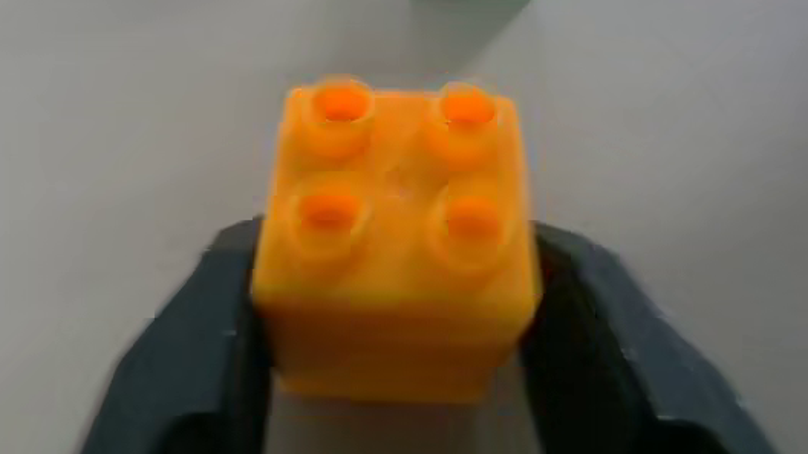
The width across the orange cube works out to 3.3 cm.
